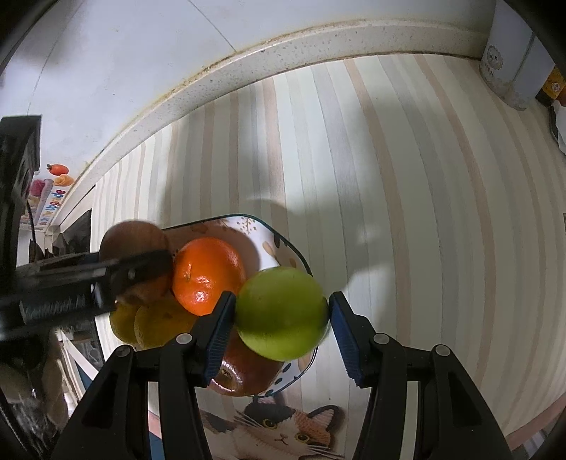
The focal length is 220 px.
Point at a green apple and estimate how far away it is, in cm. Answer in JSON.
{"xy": [281, 313], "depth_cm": 9.3}
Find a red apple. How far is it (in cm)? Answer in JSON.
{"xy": [244, 372], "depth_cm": 12.1}
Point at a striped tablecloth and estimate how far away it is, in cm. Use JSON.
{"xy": [389, 177], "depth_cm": 15.7}
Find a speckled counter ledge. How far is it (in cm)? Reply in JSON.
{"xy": [248, 60], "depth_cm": 17.8}
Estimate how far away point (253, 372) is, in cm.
12.3
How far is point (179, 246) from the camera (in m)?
0.195
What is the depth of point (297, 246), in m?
0.181
